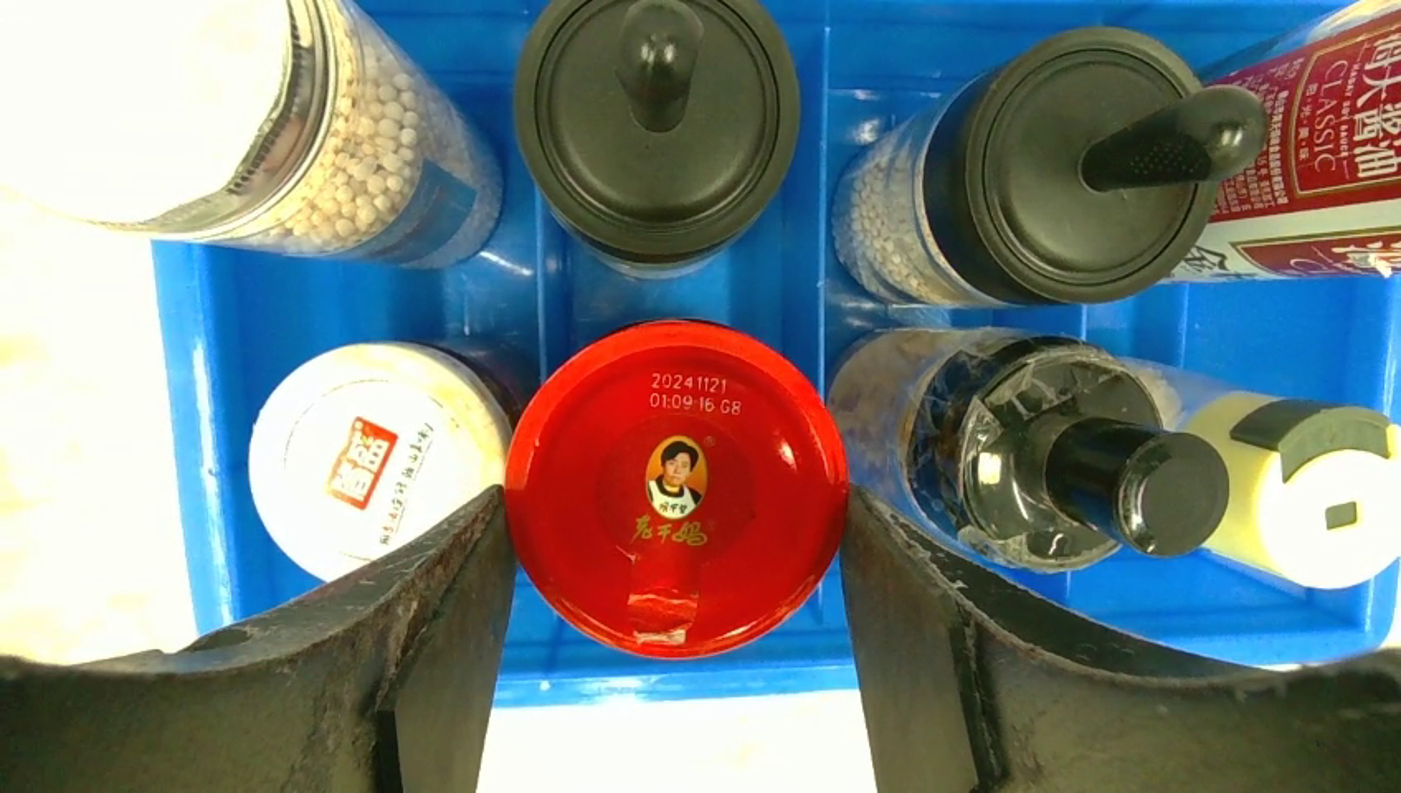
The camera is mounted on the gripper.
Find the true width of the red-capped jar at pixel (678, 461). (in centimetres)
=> About 6.0cm.
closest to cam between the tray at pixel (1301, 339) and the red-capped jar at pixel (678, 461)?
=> The red-capped jar.
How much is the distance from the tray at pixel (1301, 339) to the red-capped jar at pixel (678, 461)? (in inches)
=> About 8.9in.
